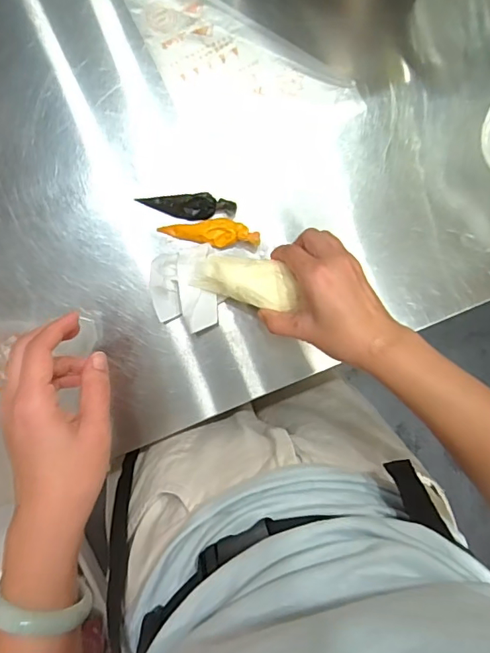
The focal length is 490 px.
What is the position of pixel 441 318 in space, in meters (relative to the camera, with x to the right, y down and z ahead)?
(0.206, -0.008, 0.510)

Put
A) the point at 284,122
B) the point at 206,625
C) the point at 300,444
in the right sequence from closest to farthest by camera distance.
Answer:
the point at 206,625, the point at 300,444, the point at 284,122

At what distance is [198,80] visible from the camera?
451 millimetres

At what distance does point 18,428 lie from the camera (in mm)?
294

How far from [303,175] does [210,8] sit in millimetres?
171

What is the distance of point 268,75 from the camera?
0.459m

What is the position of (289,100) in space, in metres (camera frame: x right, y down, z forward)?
(0.043, -0.215, 0.464)

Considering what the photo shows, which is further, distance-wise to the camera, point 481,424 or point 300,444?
point 300,444

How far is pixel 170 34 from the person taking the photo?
1.459ft

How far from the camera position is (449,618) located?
0.215 metres

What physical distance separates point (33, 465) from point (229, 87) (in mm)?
364

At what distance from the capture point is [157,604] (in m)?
0.351

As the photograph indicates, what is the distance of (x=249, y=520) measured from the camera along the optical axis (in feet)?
1.148

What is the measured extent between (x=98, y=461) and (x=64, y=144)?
29.3 cm

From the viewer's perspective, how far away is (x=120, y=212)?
1.495 ft

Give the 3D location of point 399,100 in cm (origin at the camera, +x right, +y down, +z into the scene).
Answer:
(15.1, -22.0, 47.6)

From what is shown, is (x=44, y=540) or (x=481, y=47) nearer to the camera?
(x=44, y=540)

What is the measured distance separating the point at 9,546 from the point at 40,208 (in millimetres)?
289

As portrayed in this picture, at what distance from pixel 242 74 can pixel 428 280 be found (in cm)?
27.4

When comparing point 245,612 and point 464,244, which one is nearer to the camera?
point 245,612

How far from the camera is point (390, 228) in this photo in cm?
49.7

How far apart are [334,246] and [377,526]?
0.215 metres

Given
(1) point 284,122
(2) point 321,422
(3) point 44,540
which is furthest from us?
(2) point 321,422
